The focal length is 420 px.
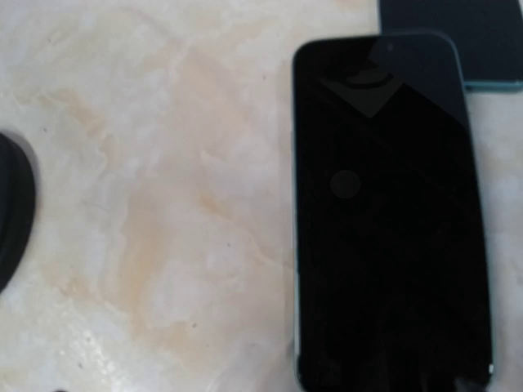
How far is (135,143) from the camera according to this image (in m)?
0.20

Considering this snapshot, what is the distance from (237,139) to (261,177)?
22 mm

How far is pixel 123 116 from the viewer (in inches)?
8.07

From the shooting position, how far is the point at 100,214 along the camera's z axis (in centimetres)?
18.8

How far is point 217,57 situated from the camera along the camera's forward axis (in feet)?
0.67

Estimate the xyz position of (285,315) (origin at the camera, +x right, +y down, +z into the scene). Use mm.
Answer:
(10, 46, 156)

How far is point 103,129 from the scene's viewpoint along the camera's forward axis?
20.5cm

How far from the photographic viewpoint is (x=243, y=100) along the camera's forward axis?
0.19 meters

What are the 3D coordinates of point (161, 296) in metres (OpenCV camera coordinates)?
(-0.040, 0.041, 0.168)

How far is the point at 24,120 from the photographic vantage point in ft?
0.72

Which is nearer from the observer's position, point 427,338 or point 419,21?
point 427,338

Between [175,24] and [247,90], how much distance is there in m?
0.07

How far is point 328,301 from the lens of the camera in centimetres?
14.5

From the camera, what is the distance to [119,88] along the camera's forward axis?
0.696 ft

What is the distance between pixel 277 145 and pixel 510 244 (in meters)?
0.10

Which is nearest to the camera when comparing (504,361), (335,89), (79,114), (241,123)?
(504,361)

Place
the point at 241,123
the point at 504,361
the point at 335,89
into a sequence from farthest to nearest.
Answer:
1. the point at 241,123
2. the point at 335,89
3. the point at 504,361

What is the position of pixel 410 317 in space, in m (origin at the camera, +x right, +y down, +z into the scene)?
(0.053, 0.042, 0.137)

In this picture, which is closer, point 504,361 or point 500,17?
point 504,361

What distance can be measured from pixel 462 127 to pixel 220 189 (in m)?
0.10

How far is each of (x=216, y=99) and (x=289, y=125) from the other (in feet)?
0.13

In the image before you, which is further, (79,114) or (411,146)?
(79,114)

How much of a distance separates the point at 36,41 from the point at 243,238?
19.8cm
